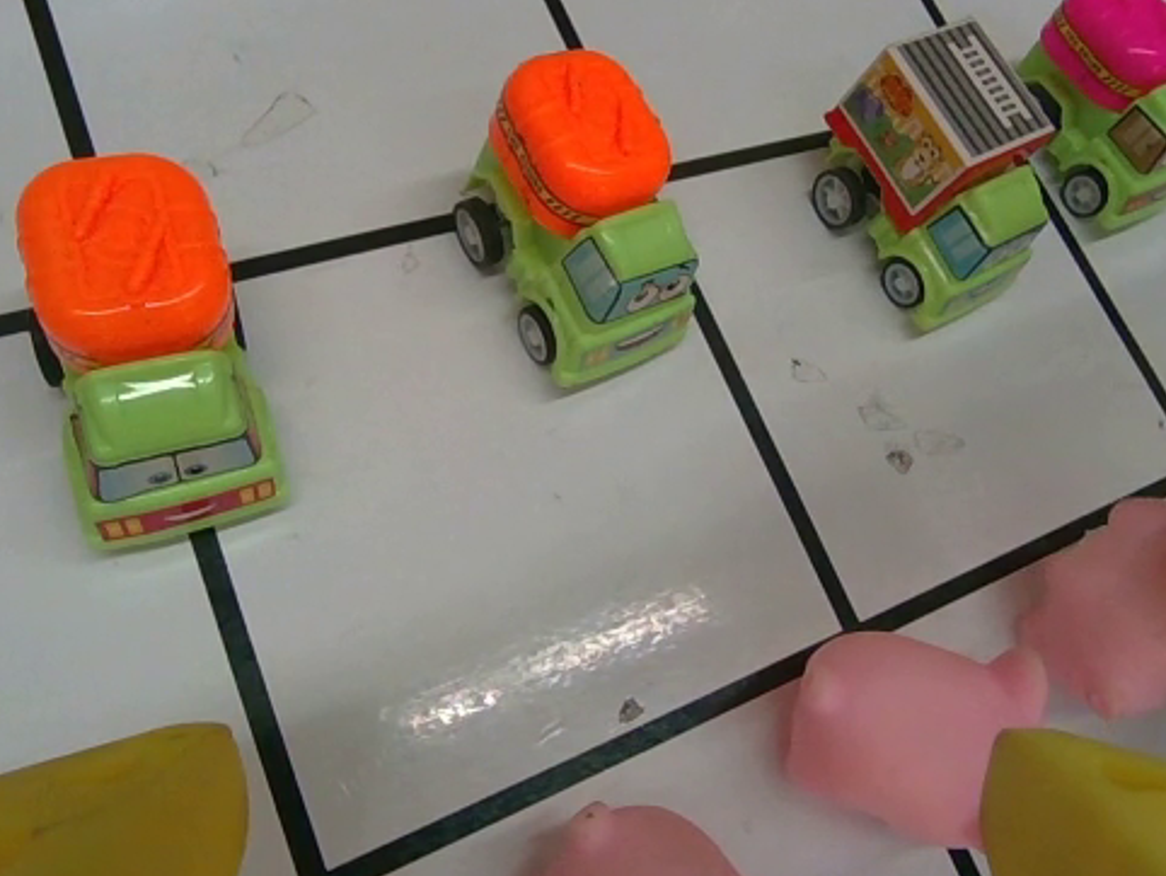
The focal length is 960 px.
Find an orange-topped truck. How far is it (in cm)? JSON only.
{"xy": [134, 327], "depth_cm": 12.6}
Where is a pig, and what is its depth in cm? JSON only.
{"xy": [898, 722], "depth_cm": 14.5}
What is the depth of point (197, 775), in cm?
8.4
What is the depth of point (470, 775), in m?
0.15
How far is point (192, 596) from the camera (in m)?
0.15
